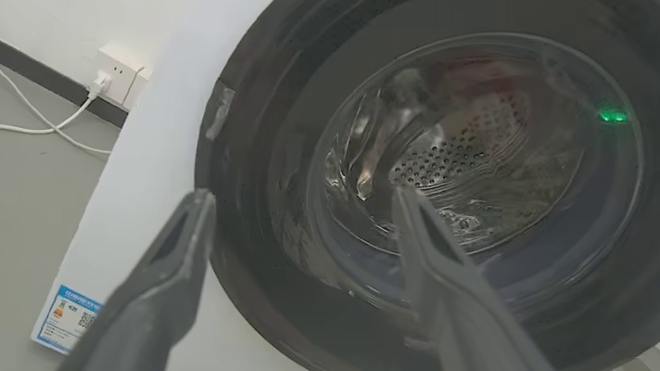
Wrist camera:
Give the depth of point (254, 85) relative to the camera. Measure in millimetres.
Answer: 357
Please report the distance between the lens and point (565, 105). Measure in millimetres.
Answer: 411
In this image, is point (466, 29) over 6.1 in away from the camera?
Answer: yep
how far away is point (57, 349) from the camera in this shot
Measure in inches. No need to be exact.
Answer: 22
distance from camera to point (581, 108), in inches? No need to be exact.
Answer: 16
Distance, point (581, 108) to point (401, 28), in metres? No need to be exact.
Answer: 0.18
